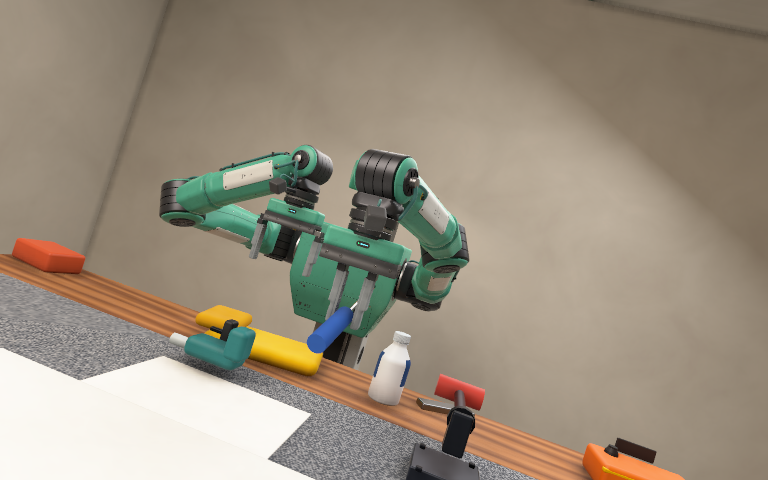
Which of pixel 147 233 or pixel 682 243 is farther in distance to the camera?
pixel 147 233

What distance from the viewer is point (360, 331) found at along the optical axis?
4.282 ft

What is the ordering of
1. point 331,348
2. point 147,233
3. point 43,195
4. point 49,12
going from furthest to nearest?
1. point 147,233
2. point 43,195
3. point 49,12
4. point 331,348

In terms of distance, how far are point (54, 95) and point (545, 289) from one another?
8.424 ft

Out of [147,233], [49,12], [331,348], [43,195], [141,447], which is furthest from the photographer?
[147,233]

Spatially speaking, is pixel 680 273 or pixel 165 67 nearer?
pixel 680 273

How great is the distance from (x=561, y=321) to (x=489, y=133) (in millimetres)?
1007

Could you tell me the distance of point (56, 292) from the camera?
3.012 ft

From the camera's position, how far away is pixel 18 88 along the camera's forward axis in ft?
6.402

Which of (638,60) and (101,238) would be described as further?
(101,238)

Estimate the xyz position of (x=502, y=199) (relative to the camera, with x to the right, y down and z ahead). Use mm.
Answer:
(602, -206, 2224)

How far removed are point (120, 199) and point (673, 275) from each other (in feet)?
9.778

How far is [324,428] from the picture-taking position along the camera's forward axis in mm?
679

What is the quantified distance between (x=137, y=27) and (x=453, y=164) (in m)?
1.921

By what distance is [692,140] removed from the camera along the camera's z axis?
2.106m

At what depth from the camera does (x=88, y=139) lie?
236.5 centimetres

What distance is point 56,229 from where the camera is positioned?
2.342 m

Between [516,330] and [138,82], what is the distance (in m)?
2.537

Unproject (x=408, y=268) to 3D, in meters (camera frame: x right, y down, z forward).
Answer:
(0.074, 0.086, 1.323)

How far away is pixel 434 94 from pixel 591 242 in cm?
109.6

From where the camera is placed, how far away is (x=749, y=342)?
2009 mm

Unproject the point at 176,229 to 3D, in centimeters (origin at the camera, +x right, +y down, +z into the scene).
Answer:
(-118.0, -6.0, 249.3)

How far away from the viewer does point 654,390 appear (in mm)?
2056
